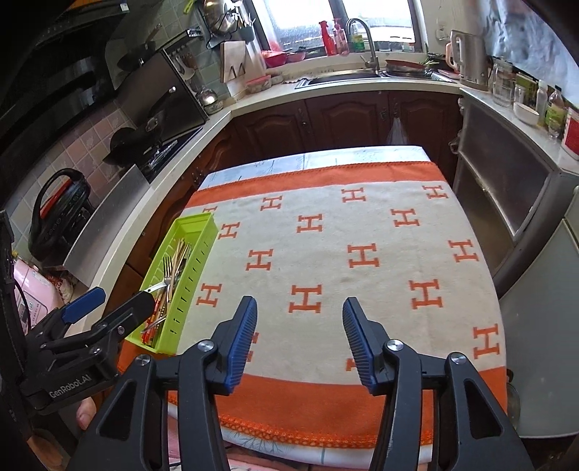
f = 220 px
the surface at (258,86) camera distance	100.9 cm
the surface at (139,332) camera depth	32.5 cm
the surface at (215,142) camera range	79.5 cm
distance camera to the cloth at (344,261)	33.9 cm
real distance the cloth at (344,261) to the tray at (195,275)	26.7 cm
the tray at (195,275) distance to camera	38.1 cm
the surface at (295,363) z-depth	25.9 cm
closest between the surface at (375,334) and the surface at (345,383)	The surface at (375,334)
